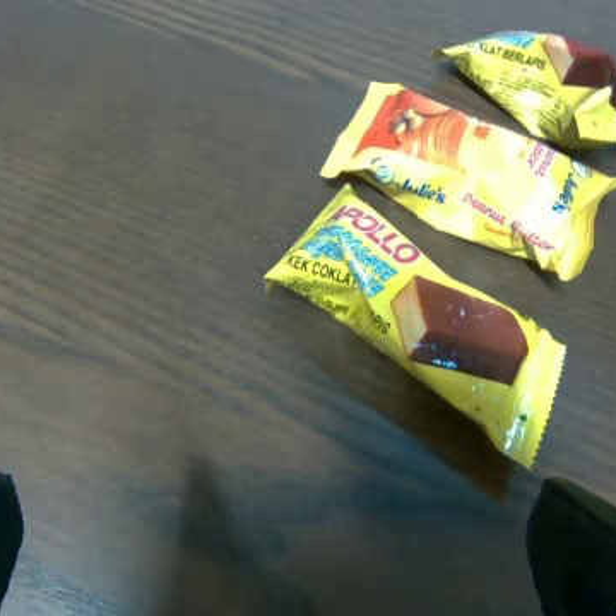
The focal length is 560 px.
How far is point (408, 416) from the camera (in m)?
0.20
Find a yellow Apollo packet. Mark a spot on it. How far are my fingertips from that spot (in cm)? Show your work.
Where the fingertips would meet: pixel (264, 505), depth ≈ 9.5 cm
Yellow Apollo packet: pixel (469, 348), depth ≈ 18.6 cm
Ahead = object depth − fingertip depth = 18.6 − 9.5 = 9.1 cm
Right of the fingertips ≈ 6.8 cm
Down from the fingertips ≈ -2.0 cm
Straight-line distance = √(ahead² + right² + down²) = √(9.1² + 6.8² + (-2.0)²) = 11.5 cm
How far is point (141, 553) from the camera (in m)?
0.17
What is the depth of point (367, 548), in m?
0.17
